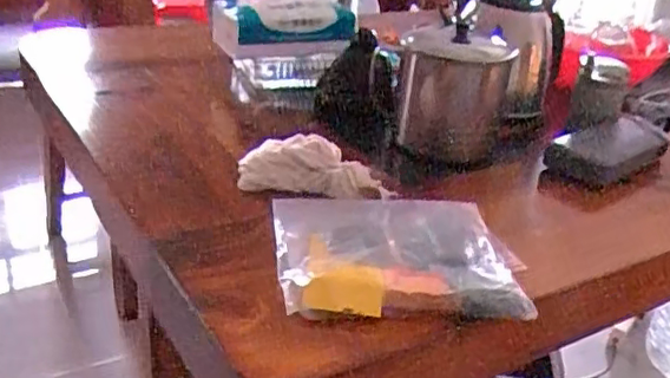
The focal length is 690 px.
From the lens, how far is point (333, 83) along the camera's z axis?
877 mm

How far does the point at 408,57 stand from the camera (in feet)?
2.335

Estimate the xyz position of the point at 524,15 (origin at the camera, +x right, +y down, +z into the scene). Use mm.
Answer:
(225, -205, 817)

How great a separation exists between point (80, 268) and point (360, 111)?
1244 mm

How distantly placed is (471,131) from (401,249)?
303mm

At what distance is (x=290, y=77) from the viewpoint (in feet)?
2.922

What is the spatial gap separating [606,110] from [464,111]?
193 millimetres

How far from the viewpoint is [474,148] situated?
801 millimetres

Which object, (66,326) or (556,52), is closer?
(556,52)

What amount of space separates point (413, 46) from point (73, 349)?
1.128 m

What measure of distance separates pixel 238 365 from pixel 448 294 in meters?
0.147

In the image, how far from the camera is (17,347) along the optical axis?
147.2 centimetres

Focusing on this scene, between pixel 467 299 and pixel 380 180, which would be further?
pixel 380 180

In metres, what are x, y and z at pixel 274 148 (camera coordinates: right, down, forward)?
(-0.055, -0.037, 0.624)

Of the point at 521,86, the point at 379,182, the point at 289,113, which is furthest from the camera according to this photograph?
the point at 289,113

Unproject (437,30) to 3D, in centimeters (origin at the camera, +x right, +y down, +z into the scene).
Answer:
(11.2, -17.4, 75.5)

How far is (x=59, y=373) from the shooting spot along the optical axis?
4.566 ft

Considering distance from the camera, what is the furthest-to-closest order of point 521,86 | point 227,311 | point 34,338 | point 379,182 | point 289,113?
point 34,338 > point 289,113 > point 521,86 > point 379,182 > point 227,311

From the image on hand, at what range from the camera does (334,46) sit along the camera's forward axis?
87.9 centimetres

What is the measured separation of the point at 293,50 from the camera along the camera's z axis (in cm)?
87.4

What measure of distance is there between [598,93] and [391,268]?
0.455m

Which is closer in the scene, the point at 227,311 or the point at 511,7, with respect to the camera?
the point at 227,311

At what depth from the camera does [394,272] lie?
488mm
